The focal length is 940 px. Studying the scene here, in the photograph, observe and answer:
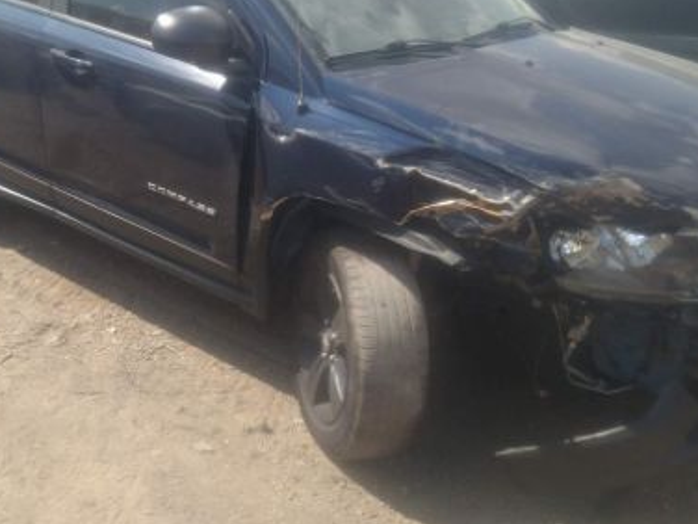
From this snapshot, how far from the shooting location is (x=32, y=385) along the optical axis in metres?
3.39

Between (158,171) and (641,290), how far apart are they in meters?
1.70

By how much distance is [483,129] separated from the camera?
2712mm

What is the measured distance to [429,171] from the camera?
8.64 feet

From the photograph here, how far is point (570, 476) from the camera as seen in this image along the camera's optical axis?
271 cm

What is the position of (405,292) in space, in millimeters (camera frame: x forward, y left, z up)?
(2763, -162, -87)

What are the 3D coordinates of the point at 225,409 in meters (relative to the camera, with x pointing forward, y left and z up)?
(3.35, 0.44, -0.52)

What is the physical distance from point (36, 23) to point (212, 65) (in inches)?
39.4

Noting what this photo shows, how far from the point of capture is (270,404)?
342 centimetres

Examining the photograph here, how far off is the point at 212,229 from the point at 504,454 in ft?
3.99

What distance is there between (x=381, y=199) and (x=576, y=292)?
59 cm

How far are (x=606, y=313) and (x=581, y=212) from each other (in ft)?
0.88

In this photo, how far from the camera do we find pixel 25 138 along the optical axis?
380 cm

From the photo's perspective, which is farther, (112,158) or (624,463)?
(112,158)

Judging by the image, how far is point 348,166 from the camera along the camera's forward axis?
2769mm

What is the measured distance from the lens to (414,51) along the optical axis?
322 cm

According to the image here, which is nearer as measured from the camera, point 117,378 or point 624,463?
point 624,463

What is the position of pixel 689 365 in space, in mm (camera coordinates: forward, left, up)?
(2521, -871, -261)

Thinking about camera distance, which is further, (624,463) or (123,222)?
(123,222)

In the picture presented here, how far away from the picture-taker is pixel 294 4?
3086 mm

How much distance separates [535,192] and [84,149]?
1846 mm
